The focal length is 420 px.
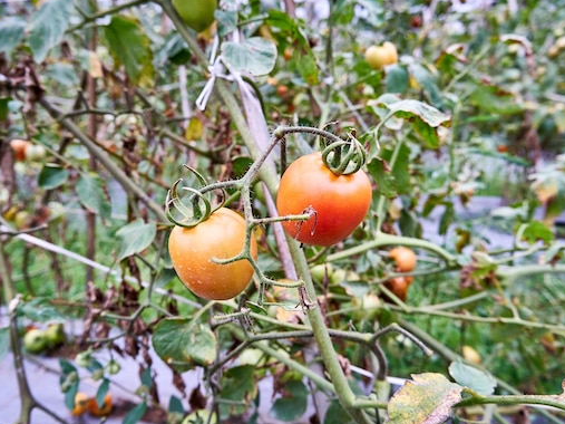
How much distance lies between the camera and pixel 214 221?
0.35 m

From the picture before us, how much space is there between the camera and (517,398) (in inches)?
12.3

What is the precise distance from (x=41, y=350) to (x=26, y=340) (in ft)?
0.21

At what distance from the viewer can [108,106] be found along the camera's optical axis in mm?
1890

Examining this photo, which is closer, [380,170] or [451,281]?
[380,170]

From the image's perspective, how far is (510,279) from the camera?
0.87 metres

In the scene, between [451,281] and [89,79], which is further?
[451,281]

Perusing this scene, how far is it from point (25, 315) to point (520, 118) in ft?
7.74

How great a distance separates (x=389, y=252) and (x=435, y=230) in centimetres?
184

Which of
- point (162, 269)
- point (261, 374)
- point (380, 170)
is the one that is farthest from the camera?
point (261, 374)

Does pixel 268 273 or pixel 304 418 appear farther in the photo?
pixel 304 418

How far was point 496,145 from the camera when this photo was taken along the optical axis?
1.95 metres

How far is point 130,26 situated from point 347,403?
69 cm

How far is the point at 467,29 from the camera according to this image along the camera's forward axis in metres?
2.36

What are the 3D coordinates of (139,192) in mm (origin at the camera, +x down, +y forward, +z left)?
(-32, 682, 233)

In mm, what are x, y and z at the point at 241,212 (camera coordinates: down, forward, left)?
(1, 542, 53)

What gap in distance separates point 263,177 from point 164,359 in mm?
315

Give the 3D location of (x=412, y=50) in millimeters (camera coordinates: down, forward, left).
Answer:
(-634, 1680, -512)

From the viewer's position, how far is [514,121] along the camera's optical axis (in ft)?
7.66

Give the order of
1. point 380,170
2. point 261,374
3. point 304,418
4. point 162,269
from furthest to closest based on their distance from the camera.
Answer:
1. point 304,418
2. point 261,374
3. point 162,269
4. point 380,170

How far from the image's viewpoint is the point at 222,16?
21.3 inches

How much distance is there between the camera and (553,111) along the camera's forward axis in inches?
71.4

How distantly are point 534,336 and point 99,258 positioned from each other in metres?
1.65
